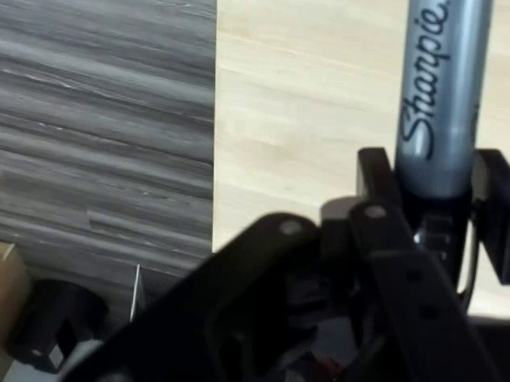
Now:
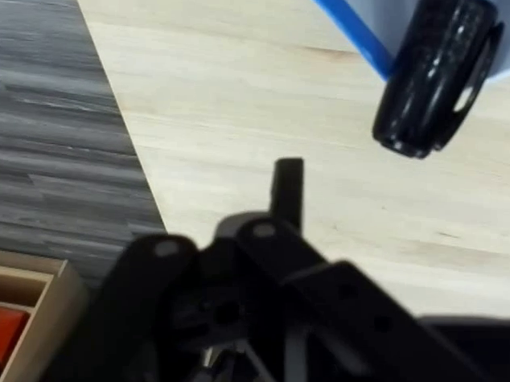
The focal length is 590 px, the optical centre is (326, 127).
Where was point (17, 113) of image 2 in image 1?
out of view
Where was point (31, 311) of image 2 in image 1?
out of view
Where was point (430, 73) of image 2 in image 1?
moved
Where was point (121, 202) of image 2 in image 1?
[84, 187]
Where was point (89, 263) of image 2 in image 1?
[36, 249]
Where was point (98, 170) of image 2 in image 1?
[67, 151]
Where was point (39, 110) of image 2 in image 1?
[19, 82]
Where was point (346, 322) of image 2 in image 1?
on the gripper
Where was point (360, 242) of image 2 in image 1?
hidden
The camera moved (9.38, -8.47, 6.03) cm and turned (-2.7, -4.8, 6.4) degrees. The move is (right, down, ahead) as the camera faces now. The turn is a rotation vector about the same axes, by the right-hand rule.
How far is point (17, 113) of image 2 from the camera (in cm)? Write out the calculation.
In image 1: out of view, so can't triangulate
Estimated depth ≈ 206.1 cm
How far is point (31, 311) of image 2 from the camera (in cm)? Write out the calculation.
In image 1: out of view, so can't triangulate
Estimated depth ≈ 304.3 cm
